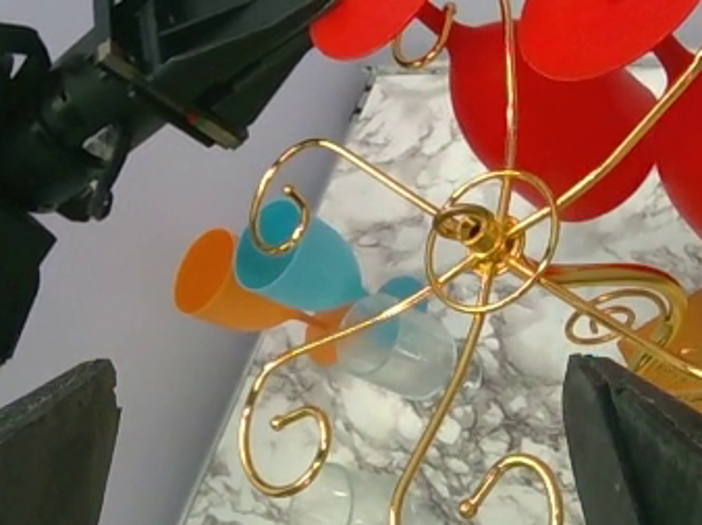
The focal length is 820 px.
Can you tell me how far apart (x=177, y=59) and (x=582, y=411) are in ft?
0.854

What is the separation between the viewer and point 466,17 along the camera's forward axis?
78.9cm

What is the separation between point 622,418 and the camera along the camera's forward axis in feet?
0.380

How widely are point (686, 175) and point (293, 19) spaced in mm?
172

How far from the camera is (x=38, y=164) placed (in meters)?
0.408

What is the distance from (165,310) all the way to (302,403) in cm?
19.0

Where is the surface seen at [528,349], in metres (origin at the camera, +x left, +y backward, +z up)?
(-0.145, -0.658, -0.071)

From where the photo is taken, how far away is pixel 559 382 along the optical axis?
24.68 inches

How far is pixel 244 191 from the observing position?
0.929 meters

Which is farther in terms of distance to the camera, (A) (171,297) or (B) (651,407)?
(A) (171,297)

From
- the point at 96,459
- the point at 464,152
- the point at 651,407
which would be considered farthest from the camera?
the point at 464,152

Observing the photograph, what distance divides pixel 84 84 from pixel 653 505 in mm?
344

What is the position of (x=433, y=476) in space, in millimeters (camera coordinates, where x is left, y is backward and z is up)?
(-68, -674, -178)

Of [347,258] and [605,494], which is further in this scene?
[347,258]

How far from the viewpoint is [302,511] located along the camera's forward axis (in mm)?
593

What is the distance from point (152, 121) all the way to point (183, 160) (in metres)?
0.492

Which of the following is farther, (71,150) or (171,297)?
(171,297)

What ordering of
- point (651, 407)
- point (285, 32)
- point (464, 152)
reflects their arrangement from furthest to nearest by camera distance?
point (464, 152)
point (285, 32)
point (651, 407)

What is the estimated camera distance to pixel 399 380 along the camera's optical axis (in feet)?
2.186

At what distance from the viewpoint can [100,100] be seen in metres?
0.384

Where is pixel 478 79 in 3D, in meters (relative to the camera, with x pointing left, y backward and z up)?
(-0.056, -0.355, 0.080)

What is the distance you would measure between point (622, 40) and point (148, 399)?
73.9 cm

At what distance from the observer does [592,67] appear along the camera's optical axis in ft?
0.860
